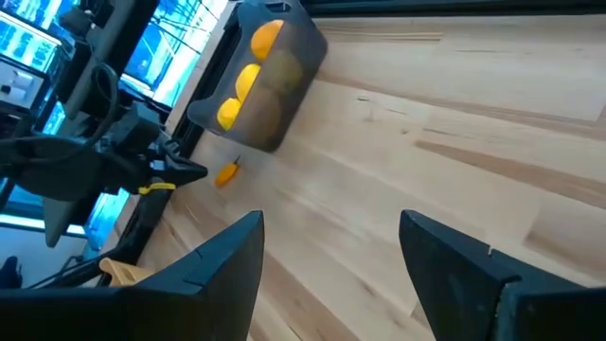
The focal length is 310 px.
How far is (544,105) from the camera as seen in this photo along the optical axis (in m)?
0.237

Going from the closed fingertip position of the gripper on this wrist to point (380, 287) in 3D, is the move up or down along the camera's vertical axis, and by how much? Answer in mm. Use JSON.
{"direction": "down", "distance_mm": 84}

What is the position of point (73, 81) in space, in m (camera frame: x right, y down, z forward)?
(-0.589, -0.225, 0.758)

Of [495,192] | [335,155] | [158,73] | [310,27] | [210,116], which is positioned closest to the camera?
[495,192]

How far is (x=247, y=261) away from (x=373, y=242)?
0.226 m

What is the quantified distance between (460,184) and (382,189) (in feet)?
0.237

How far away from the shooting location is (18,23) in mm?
2286

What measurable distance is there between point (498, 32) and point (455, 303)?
292mm

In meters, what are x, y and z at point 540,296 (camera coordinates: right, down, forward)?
(0.039, 0.021, 0.052)

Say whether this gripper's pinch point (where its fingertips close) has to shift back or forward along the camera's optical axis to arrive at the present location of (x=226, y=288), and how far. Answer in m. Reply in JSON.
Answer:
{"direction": "back", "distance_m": 0.040}

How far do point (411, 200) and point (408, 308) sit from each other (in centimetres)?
9.2

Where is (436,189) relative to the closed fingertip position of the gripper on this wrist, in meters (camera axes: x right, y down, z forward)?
(0.100, -0.003, 0.161)

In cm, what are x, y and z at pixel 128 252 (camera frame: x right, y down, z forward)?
(-33.6, 14.8, 56.5)

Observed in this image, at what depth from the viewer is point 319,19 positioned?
0.456 m

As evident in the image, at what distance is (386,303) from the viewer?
0.266 metres

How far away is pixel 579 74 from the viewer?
0.229 meters

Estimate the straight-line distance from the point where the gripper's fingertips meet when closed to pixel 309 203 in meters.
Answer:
0.249

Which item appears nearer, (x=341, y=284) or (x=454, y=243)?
(x=454, y=243)

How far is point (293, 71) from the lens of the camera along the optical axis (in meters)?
0.399

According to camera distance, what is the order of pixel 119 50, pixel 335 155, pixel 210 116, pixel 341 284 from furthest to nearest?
pixel 119 50 > pixel 210 116 > pixel 335 155 > pixel 341 284

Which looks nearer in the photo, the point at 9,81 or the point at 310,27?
the point at 310,27

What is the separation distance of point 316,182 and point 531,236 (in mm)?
210

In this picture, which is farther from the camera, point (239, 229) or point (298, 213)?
point (298, 213)

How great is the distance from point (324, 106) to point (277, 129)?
0.070m

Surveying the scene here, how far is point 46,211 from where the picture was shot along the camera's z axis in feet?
2.868

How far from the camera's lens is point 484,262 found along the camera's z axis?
0.069 meters

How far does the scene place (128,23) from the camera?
0.727 m
